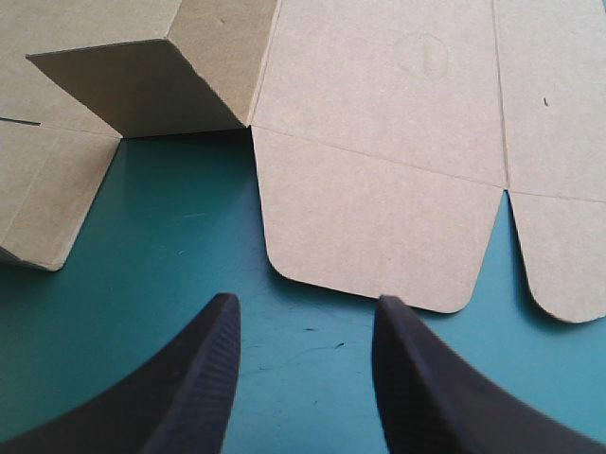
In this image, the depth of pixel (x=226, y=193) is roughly 0.309 m.
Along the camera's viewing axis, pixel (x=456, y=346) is 0.263 m out.
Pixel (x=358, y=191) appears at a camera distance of 0.299 m.
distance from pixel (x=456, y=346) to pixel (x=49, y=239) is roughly 0.246 m
